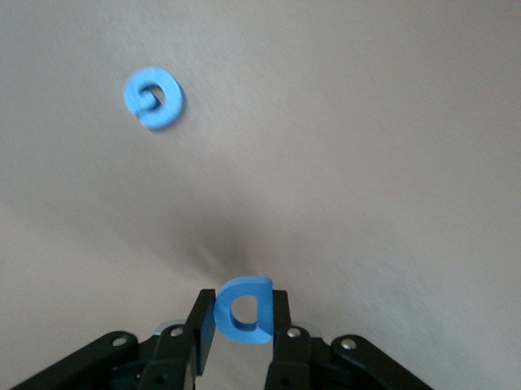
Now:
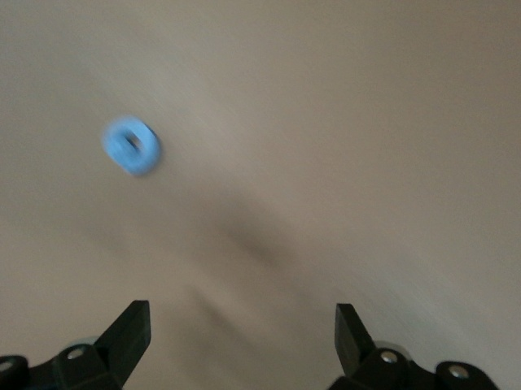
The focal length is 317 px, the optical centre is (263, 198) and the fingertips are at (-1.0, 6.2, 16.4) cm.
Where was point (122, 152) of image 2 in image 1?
[143, 103]
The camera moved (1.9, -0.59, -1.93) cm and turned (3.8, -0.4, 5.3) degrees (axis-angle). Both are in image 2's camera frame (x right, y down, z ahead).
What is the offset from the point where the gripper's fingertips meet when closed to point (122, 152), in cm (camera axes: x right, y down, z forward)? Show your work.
Match in image 1: (143, 103)
Lens distortion: small
Without the rotation = (143, 103) rotated by (-3.8, 0.4, -5.3) degrees = (140, 137)
Disparity in x = 140 − 122 = 18 px
Pixels from centre = 140 − 263 = -123 px
Depth = (focal length × move right − pixels from centre × move ahead) ÷ disparity = (317 × 1.9 − (-123) × (-1.93)) ÷ 18 = (602.3 − 237.39) ÷ 18 = 364.91 ÷ 18 = 20.3 cm
Right of the camera = (x − centre x) × depth ÷ focal length = (122 − 263) × 20.3 ÷ 317 = -9.0 cm
Down from the camera = (y − centre y) × depth ÷ focal length = (152 − 198) × 20.3 ÷ 317 = -2.9 cm
Offset = (right, down, depth) − fingertips = (-9.0, -2.9, 20.3) − (-1.0, 6.2, 16.4) = (-8.0, -9.1, 3.9) cm
Is that point where the fingertips would close? no
